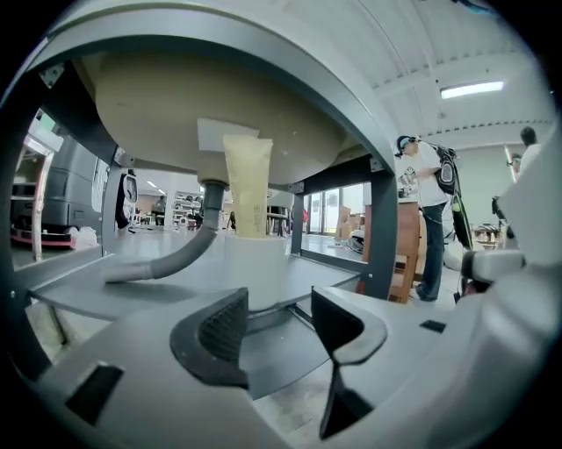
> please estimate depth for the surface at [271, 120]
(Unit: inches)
6.2 inches
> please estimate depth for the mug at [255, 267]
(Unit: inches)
5.8 inches
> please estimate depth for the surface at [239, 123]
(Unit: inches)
6.0 inches
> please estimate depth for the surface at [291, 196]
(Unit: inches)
74.5 inches
